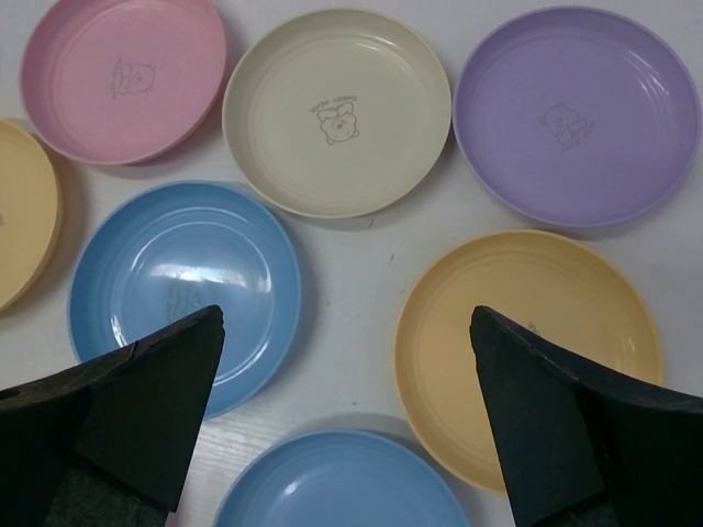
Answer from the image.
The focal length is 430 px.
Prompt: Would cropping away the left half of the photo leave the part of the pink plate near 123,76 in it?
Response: No.

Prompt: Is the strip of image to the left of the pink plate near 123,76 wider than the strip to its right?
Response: No.

